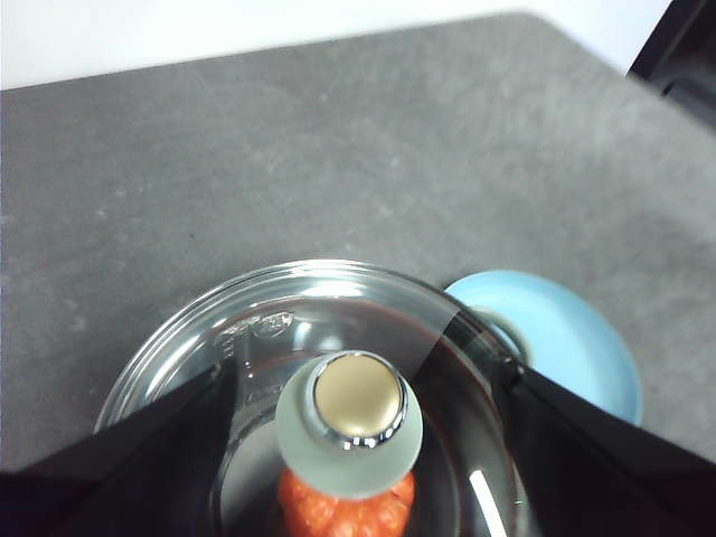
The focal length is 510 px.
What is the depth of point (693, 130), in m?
0.823
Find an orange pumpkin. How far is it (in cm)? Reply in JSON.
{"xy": [314, 514], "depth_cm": 28.1}
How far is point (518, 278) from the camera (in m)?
0.539
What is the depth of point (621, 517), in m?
0.080
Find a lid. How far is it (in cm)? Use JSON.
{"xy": [369, 360], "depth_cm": 23.7}
